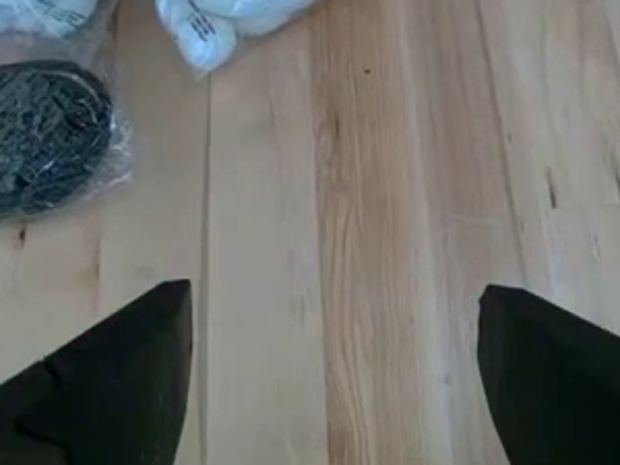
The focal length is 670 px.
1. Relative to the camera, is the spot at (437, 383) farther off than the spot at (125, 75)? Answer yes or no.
no
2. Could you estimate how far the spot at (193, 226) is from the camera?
That's 270 mm.
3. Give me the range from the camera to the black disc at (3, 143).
I'd say 269 mm.
